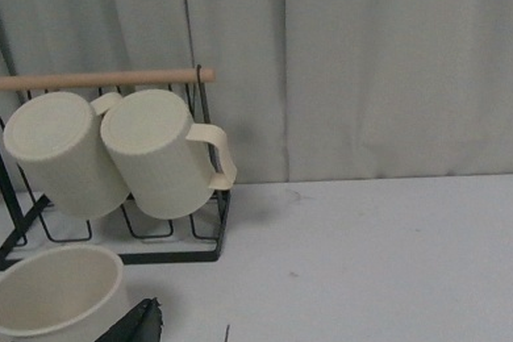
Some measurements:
left or right the cup at column 157, row 145 = left
tool tip to the cup at column 157, row 145 along axis (cm) = 30.6
